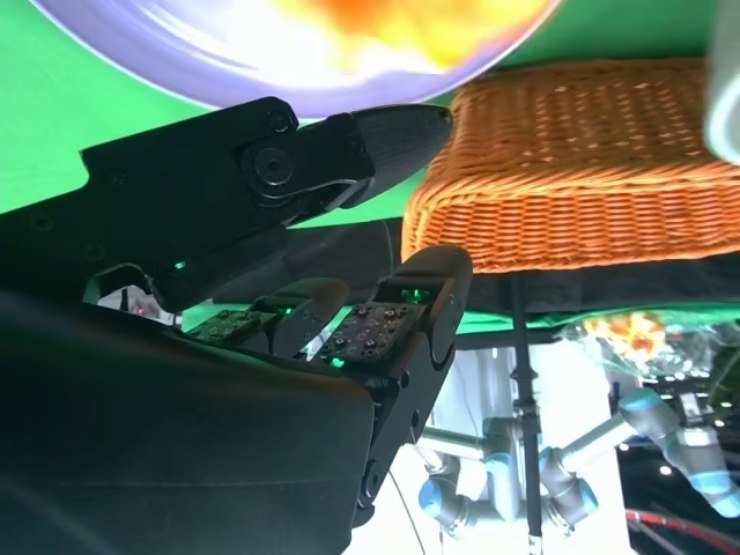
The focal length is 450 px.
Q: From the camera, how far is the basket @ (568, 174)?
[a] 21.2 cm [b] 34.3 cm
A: [a]
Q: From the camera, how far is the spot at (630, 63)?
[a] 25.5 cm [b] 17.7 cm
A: [a]
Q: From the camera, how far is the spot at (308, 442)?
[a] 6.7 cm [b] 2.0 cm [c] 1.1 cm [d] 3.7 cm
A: [a]
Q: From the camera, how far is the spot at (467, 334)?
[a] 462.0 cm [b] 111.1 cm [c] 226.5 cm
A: [b]
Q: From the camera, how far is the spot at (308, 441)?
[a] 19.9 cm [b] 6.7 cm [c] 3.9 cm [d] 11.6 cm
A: [b]
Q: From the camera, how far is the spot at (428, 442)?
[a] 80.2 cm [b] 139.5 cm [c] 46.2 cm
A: [b]
